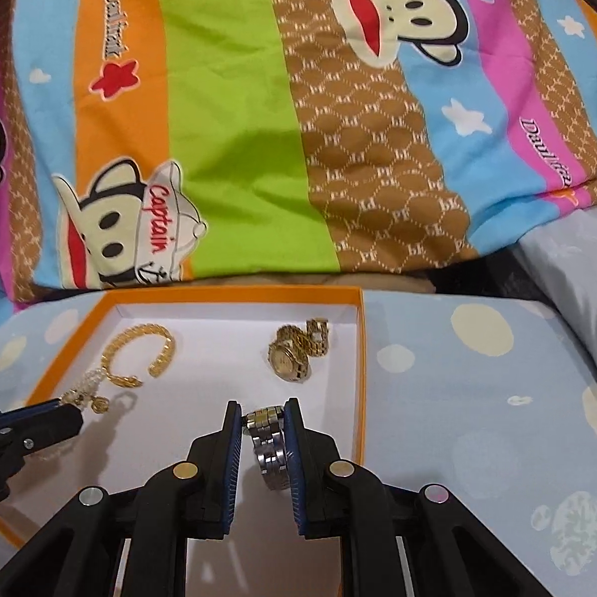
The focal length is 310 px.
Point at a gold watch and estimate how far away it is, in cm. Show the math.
Pixel: (293, 347)
Endpoints: (268, 351), (328, 349)
Span in the image = sqrt((328 - 268)^2 + (351 - 349)^2) = 60 px
Physical span: about 3.7 cm
Depth = focal length * physical span / span in the image = 310 * 3.7 / 60 = 19.1 cm
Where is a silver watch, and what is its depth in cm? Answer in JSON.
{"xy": [262, 426], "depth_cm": 11.9}
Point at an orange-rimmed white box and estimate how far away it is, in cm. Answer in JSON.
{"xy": [262, 582], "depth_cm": 10.5}
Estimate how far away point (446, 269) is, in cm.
28.0
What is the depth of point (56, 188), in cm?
29.6
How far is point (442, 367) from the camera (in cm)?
16.7
